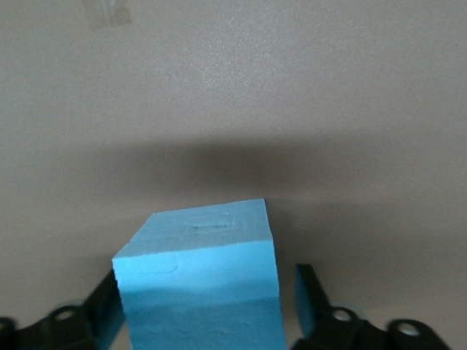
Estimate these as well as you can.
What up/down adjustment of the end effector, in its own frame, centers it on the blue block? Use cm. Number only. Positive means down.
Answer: -2.5
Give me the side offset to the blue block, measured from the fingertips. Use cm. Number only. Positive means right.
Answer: -0.3
